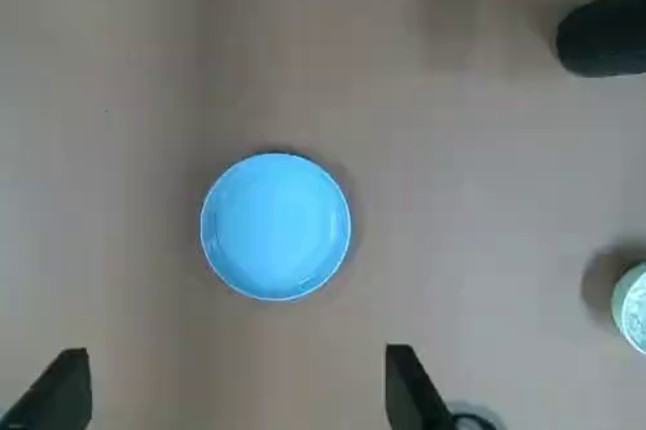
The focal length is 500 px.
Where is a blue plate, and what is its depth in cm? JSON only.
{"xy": [275, 226], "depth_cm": 68.6}
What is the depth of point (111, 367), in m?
0.713
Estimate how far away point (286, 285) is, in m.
0.694
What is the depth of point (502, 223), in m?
0.689
